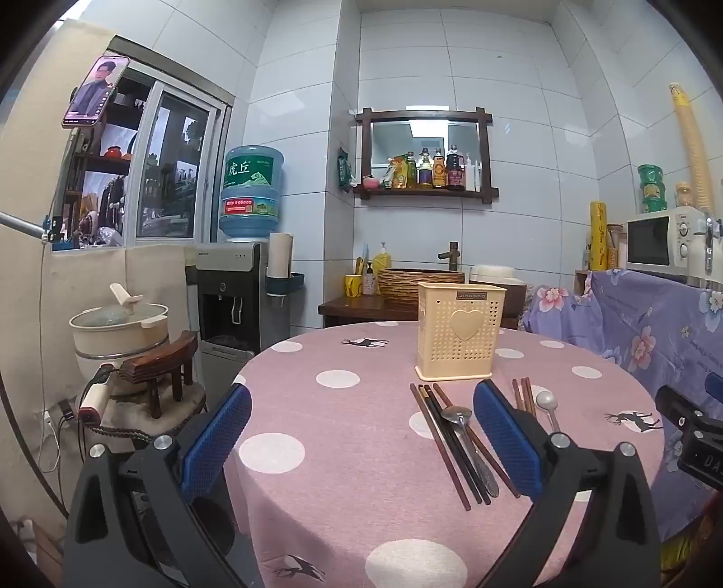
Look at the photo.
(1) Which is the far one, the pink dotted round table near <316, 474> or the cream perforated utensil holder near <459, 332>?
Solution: The cream perforated utensil holder.
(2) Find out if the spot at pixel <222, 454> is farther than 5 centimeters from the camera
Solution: Yes.
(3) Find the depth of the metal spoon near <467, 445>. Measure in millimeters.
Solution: Around 267 millimeters.
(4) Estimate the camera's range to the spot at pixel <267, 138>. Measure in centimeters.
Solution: Around 116.5 centimeters.
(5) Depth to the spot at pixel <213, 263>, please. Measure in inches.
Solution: Around 38.7 inches.
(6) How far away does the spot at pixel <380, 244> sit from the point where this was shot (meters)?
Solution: Around 1.517 meters.
